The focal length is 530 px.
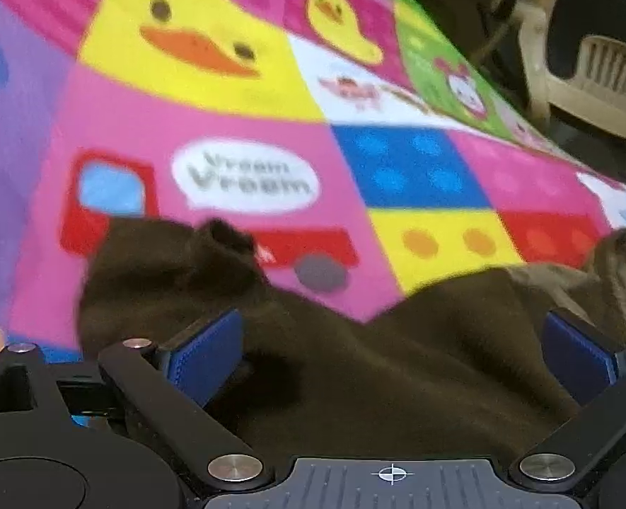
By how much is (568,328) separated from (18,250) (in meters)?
0.21

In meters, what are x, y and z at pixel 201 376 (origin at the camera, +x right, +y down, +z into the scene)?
(-0.026, 0.028, 0.118)

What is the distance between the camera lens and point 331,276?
0.28 metres

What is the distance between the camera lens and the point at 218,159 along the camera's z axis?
320mm

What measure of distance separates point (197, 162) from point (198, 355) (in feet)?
0.70

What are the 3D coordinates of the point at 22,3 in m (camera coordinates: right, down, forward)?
(-0.187, -0.145, 0.268)

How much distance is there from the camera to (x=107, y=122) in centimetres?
29.5

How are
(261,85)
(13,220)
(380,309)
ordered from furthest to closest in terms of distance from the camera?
1. (261,85)
2. (380,309)
3. (13,220)

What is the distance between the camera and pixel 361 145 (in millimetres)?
372

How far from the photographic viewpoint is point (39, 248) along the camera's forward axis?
8.67 inches

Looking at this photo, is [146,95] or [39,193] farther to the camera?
[146,95]

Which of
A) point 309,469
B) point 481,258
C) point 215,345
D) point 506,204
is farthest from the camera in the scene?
point 506,204

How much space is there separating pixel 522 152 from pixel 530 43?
551 millimetres

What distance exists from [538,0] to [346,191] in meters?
0.75

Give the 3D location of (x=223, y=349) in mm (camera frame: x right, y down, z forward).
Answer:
(-22, 24, 129)

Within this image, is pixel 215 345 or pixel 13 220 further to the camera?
pixel 13 220

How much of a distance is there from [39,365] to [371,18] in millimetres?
676

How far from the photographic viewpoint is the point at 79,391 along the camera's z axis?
0.09m

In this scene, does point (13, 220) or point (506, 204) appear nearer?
point (13, 220)

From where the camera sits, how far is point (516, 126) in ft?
2.52

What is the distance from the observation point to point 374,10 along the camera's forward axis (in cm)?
67.5

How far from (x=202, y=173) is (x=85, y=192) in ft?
0.25

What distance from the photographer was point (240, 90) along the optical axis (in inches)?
15.32
